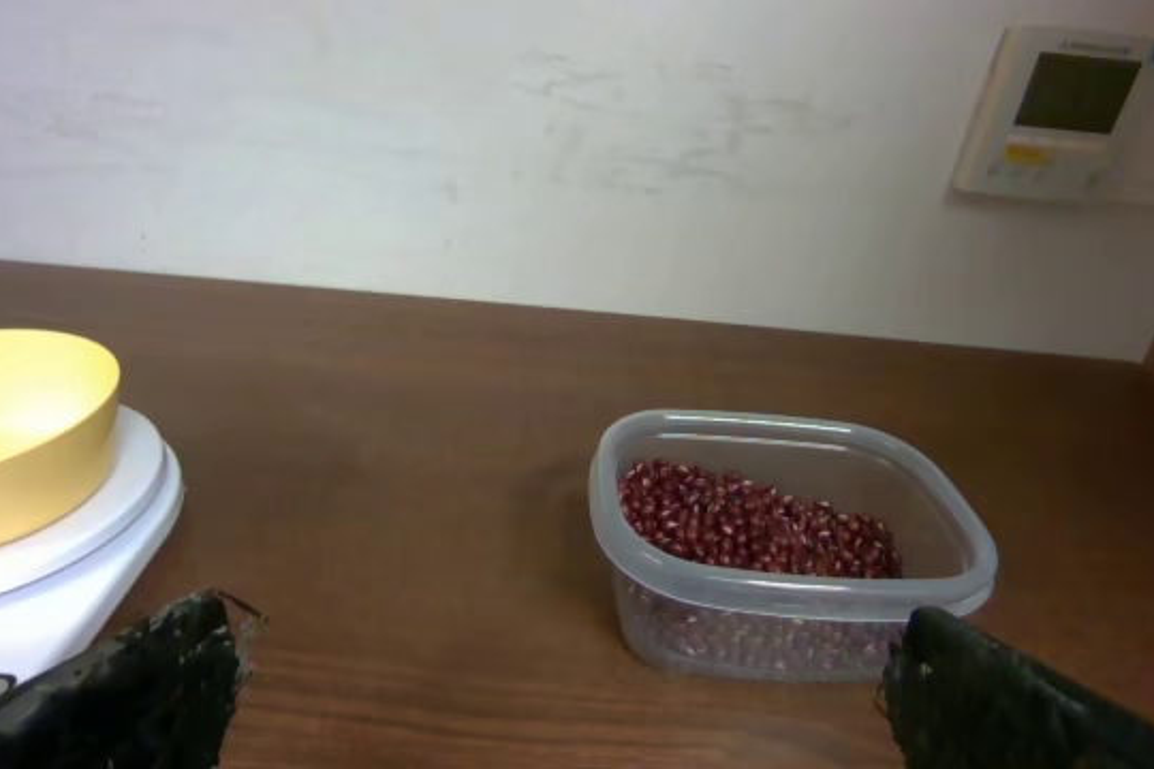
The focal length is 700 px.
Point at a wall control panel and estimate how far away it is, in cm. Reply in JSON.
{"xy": [1080, 112], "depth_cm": 53.9}
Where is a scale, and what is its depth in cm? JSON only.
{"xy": [22, 565], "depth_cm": 27.0}
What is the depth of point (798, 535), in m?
0.322
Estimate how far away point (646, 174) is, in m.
0.571
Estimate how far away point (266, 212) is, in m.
0.586
